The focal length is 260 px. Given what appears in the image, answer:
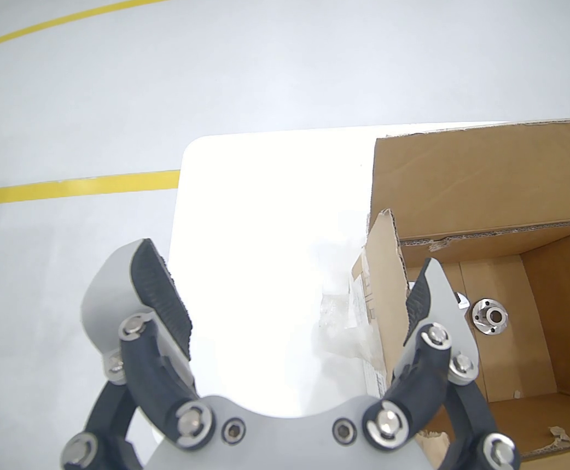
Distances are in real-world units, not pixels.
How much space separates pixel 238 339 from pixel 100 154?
4.681 feet

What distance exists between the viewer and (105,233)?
1228 mm

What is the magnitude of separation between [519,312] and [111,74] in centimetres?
212.7

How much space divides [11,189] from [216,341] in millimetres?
1736

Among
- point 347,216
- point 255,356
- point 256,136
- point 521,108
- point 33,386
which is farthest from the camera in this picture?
point 521,108

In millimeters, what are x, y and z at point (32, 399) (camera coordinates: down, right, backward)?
(705, -1092, -1021)

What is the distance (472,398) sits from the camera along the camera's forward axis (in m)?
0.07

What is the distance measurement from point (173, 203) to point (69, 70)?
1272 mm

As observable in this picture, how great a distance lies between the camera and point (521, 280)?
15.99 inches

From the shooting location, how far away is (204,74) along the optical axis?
1.46m

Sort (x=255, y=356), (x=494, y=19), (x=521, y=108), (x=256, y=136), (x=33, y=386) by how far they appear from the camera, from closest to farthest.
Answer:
1. (x=255, y=356)
2. (x=256, y=136)
3. (x=33, y=386)
4. (x=521, y=108)
5. (x=494, y=19)

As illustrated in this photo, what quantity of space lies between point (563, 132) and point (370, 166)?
11.98 inches

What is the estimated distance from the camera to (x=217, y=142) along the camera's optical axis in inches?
22.05

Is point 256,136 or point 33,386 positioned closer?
point 256,136

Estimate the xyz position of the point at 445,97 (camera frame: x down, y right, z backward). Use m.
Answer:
(-0.680, 0.791, -1.253)

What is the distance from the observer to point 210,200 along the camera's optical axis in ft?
1.70

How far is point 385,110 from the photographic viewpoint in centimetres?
126.3

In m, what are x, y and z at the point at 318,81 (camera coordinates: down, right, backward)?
(-0.797, 0.174, -1.359)

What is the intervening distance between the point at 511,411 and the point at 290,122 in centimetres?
129.8

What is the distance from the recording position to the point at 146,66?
5.013ft

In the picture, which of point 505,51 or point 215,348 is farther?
point 505,51

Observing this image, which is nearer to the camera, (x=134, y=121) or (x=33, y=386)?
(x=33, y=386)

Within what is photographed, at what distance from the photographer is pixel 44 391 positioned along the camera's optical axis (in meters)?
1.03
